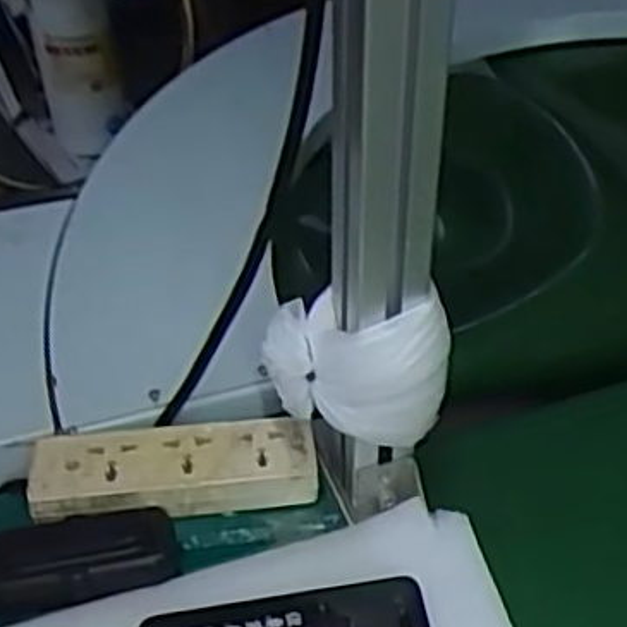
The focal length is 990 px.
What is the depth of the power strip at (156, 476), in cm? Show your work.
Endpoints: (27, 484), (317, 460)
Physical size: about 18.2 cm
Size in pixels = sqrt((317 - 27)^2 + (484 - 460)^2) = 291 px
Distance = focal length * physical size / size in pixels = 990 * 18.2 / 291 = 61.9 cm
